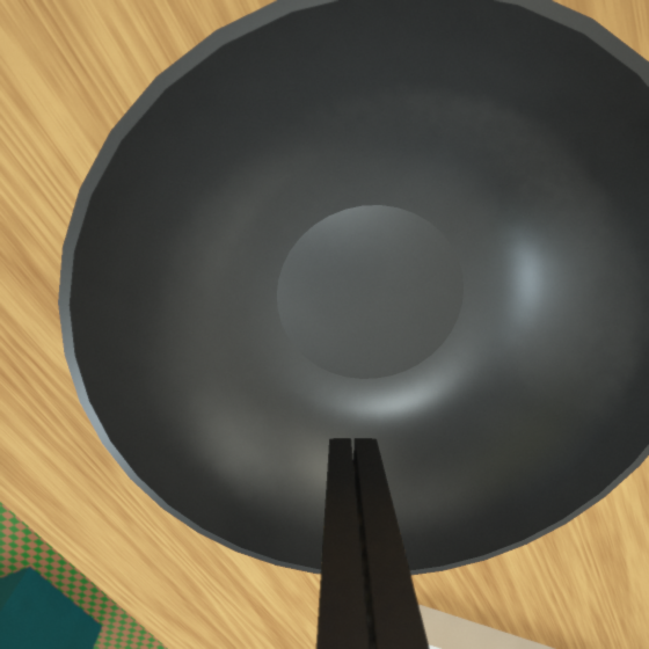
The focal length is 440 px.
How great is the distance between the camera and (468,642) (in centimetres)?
27.0

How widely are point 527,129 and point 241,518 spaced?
0.171m

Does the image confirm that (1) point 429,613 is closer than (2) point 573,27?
No

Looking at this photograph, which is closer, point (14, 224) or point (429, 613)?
point (14, 224)

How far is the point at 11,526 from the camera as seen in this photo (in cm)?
144.8

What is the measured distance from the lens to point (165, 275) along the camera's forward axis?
15.5 centimetres

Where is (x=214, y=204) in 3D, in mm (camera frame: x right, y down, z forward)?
(-38, -41, 151)

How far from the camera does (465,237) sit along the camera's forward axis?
0.170 m

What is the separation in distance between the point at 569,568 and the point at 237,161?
29.3 centimetres

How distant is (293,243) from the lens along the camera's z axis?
0.171m

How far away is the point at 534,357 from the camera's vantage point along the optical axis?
0.179 metres

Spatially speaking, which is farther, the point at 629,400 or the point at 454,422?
the point at 454,422

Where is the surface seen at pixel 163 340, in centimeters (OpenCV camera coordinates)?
(-6.0, 0.6, 16.3)

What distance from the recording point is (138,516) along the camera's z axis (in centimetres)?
24.1

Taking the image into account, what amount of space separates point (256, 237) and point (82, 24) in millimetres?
87

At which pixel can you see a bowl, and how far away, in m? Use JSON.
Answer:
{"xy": [372, 274], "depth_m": 0.177}

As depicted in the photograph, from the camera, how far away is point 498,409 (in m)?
0.188

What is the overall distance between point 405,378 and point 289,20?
14.4cm
